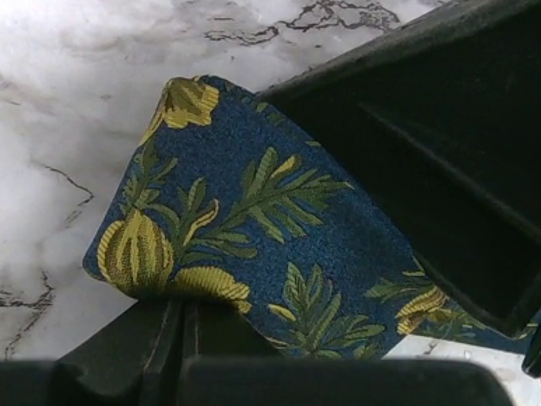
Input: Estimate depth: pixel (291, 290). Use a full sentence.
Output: The estimated depth of pixel (291, 290) from the camera is 4.3 inches.
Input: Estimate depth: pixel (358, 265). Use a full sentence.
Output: The estimated depth of pixel (358, 265) from the camera is 4.5 inches.
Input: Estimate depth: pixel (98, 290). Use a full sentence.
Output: The estimated depth of pixel (98, 290) from the camera is 5.6 inches.
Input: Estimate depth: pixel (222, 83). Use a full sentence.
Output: The estimated depth of pixel (222, 83) from the camera is 4.3 inches.
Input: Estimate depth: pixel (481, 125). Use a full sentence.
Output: The estimated depth of pixel (481, 125) from the camera is 4.2 inches.
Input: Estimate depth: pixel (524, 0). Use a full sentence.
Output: The estimated depth of pixel (524, 0) from the camera is 3.4 inches.
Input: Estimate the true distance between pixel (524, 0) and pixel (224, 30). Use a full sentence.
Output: The estimated distance from pixel (224, 30) to pixel (524, 0) is 3.1 inches.
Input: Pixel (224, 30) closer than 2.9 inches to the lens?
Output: no
